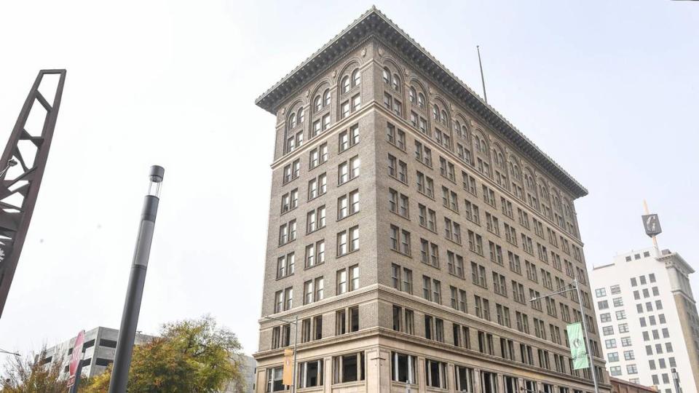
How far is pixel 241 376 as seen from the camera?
56.4 metres

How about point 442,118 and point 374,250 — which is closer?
point 374,250

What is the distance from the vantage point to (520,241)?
6712 centimetres

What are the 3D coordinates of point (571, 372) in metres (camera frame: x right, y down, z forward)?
(26.58, 21.17, 64.94)

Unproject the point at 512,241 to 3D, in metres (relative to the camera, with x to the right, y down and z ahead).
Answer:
(19.60, 5.48, 65.25)

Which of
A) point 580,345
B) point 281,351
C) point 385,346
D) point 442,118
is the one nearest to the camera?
point 580,345

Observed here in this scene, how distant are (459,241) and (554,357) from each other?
67.9 feet

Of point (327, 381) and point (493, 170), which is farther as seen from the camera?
point (493, 170)

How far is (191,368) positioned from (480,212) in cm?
3439

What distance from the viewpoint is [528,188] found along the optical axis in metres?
75.6

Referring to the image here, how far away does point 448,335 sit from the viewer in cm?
4772

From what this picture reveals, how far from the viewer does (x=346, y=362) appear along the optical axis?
141ft

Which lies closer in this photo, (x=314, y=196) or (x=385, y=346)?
(x=385, y=346)

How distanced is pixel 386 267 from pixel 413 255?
14.6 feet

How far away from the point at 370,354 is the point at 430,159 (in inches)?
926

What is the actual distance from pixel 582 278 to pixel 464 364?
3999cm

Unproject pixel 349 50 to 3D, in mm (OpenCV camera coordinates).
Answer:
(-38, -15428, 57250)

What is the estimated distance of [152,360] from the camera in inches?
1774

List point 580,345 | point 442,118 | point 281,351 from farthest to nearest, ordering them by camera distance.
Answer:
1. point 442,118
2. point 281,351
3. point 580,345

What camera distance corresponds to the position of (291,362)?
42.2 meters

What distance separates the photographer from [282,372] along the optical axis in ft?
158

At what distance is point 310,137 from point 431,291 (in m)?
21.4

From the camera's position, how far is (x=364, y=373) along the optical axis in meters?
40.8
